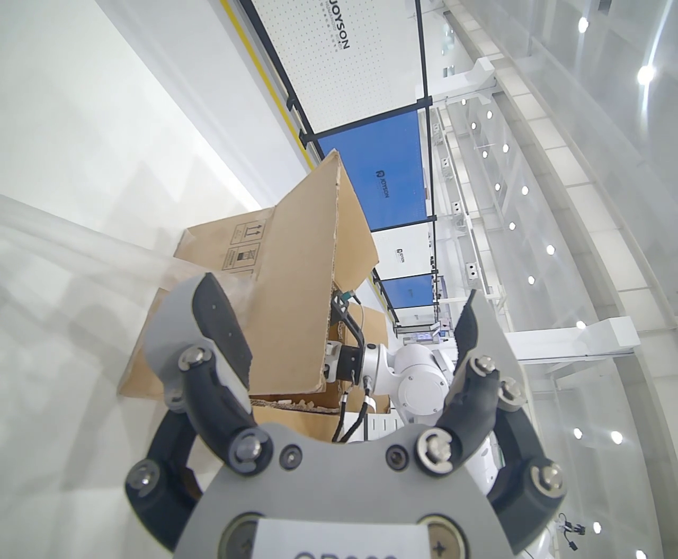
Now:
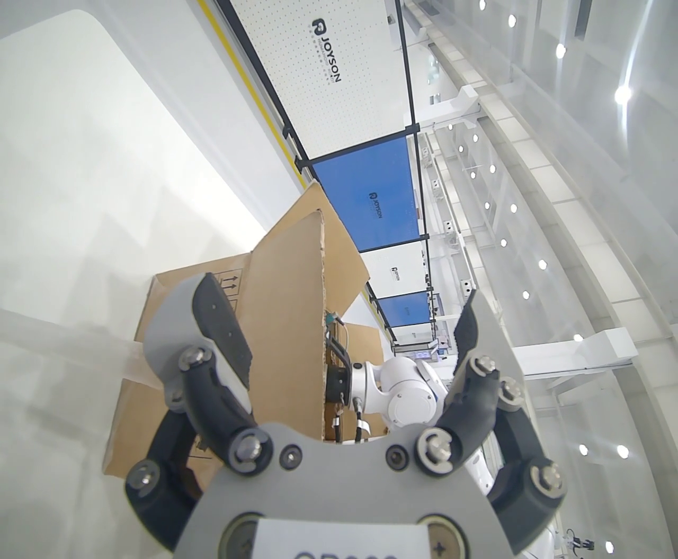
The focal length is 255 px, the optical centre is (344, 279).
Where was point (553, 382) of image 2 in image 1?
[552, 367]
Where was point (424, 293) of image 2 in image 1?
[428, 275]
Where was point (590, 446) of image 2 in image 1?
[585, 430]
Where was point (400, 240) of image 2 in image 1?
[406, 221]
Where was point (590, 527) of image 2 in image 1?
[580, 510]
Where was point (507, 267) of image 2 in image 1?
[514, 251]
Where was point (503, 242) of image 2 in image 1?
[512, 225]
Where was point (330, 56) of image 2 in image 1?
[338, 20]
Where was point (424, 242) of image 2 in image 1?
[430, 224]
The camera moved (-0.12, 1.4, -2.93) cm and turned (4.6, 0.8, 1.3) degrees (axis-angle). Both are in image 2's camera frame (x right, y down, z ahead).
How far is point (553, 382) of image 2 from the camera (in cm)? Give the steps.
In image 1: (552, 367)
Lens distortion: too large to triangulate
Depth ~ 555.2 cm
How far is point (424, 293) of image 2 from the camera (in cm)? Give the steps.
In image 1: (428, 275)
Lens distortion: small
Without the rotation = (428, 275) rotated by (-4.6, -0.8, -1.3) degrees = (424, 294)
Parallax in y = 294 - 293 = 1 px, too small to triangulate
Depth ~ 410.3 cm
